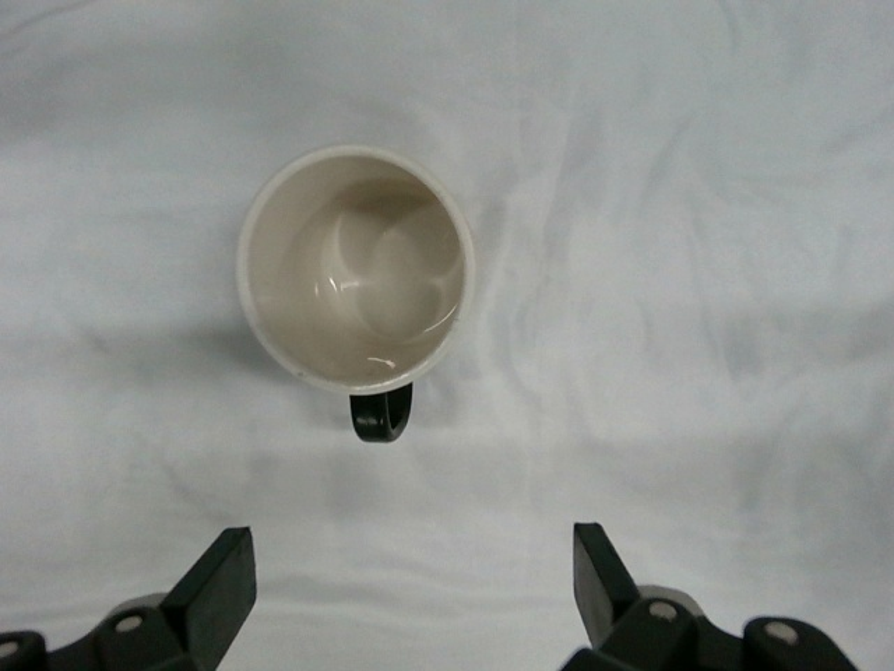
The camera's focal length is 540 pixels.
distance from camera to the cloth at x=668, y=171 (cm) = 27.7
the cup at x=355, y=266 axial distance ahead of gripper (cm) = 12.7
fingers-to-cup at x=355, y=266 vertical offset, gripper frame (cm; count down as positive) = -8.3
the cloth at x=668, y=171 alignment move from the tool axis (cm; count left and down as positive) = -12.4, -13.1
